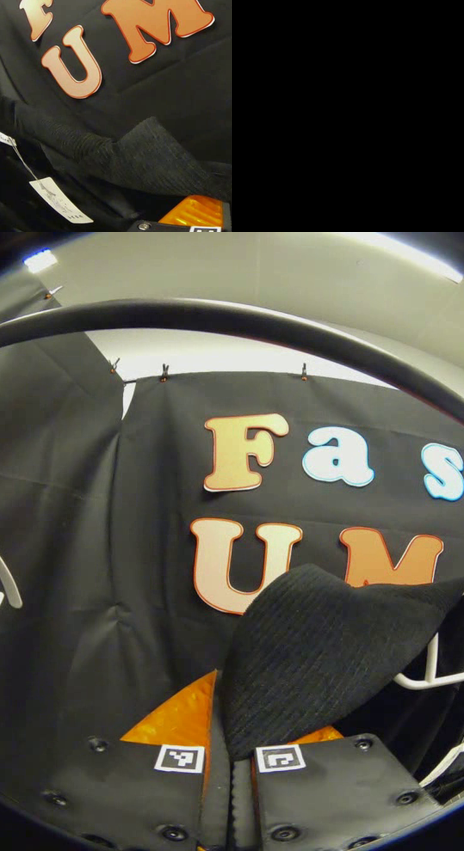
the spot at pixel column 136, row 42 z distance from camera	76.4 cm.
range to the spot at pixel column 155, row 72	79.7 cm.
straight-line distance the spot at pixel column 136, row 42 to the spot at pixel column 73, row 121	58.8 cm.
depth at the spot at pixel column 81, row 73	92.4 cm.
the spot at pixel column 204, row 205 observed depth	9.7 cm.
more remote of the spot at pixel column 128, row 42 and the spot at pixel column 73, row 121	The spot at pixel column 73, row 121.
